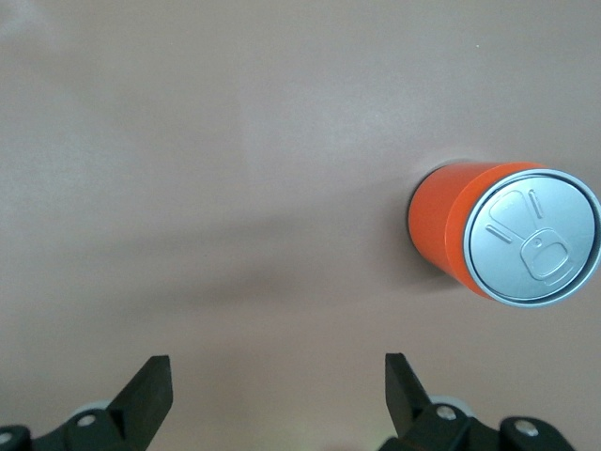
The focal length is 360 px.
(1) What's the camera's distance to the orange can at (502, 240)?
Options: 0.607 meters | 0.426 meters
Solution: 0.426 meters
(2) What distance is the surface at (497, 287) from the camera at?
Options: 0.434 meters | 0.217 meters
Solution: 0.434 meters
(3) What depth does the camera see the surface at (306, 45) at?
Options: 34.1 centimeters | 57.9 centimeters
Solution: 57.9 centimeters
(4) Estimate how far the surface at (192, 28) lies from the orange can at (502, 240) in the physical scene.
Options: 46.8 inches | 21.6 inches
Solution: 21.6 inches
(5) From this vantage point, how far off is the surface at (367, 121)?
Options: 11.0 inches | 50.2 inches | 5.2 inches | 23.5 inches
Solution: 23.5 inches
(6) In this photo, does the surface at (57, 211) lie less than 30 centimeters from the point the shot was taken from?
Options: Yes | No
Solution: No
